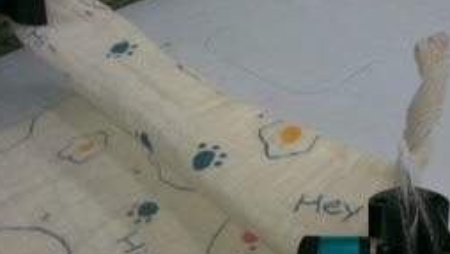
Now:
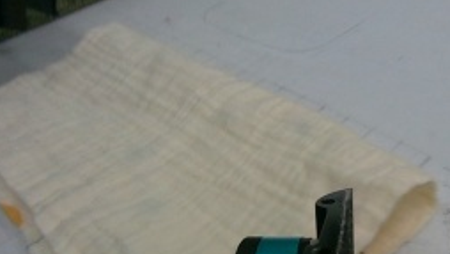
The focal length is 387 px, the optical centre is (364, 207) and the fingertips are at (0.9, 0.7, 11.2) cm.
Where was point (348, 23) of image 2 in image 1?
[359, 63]
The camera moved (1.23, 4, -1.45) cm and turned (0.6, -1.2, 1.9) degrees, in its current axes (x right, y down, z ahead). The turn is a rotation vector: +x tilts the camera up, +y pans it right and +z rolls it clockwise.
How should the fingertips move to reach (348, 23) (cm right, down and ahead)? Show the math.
Match in image 1: (359, 63)
Lens distortion: small
Corrected for the turn = (359, 63) rotated by (-0.6, 1.2, -1.9) degrees = (362, 68)
Shift in y = 68 − 23 = 45 px
Pixels from centre = 68 − 207 = -139 px
Depth = (focal length × move down − pixels from centre × move ahead) / shift = (387 × 4 − (-139) × (-1.45)) / 45 = (1548 − 201.55) / 45 = 1346.45 / 45 = 29.9 cm
Right of the camera = (x − centre x) × depth / focal length = (348 − 364) × 29.9 / 387 = -1.2 cm
Down from the camera = (y − centre y) × depth / focal length = (23 − 207) × 29.9 / 387 = -14.2 cm
Offset = (right, down, depth) − fingertips = (-1.2, -14.2, 29.9) − (0.9, 0.7, 11.2) = (-2.1, -14.9, 18.7) cm
If I closed now, would that point be between the fingertips? no
